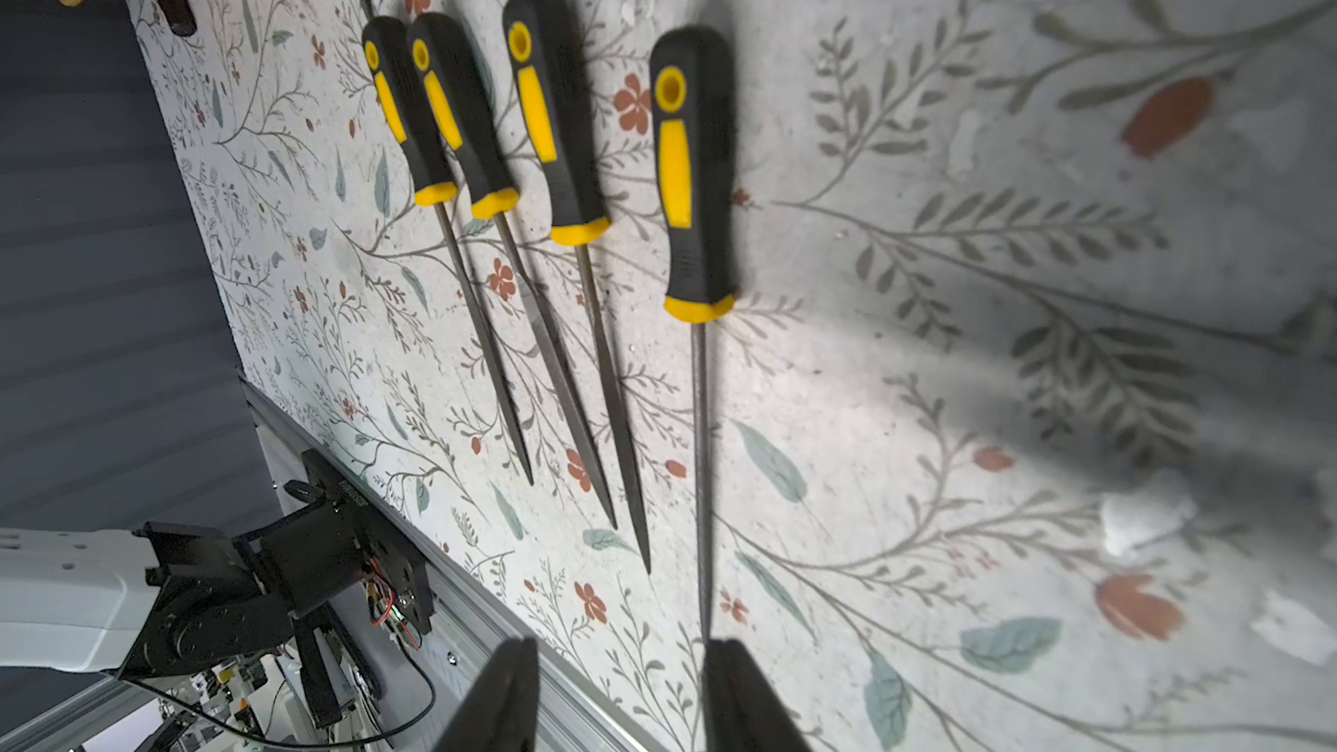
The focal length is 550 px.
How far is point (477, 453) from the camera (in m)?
0.269
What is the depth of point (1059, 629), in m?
0.112
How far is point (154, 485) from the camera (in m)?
0.592
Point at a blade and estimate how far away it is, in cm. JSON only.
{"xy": [477, 314], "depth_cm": 22.1}
